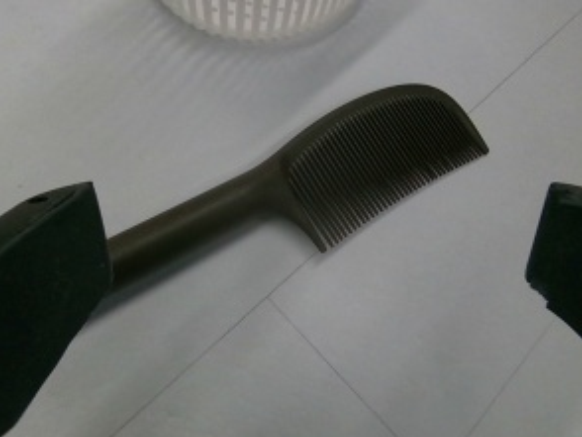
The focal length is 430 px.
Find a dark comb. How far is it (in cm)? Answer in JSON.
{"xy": [398, 137], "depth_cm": 19.8}
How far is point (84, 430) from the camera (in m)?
0.147
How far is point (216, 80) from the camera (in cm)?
19.8
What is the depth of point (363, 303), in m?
0.176
